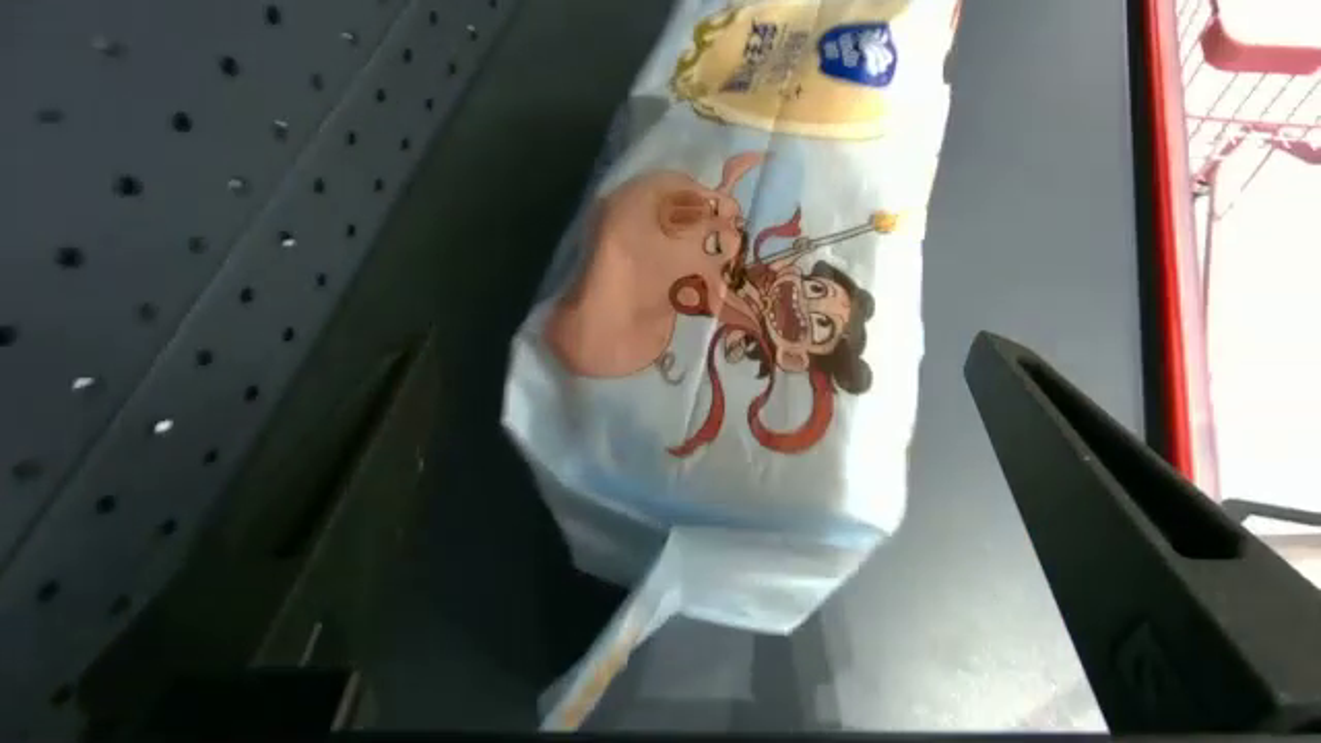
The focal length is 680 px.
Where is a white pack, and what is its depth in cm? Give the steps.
Position in the image: (713, 384)
Endpoints: (515, 340), (917, 382)
Apparent span = √((917 - 515)² + (382 - 340)²) = 404 px
Real span ≈ 7.3 cm
Depth = focal length × real span / apparent span = 680 × 7.3 / 404 = 12.3 cm
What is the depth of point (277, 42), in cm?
24.4
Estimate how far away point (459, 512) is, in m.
0.234
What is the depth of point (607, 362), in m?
0.118
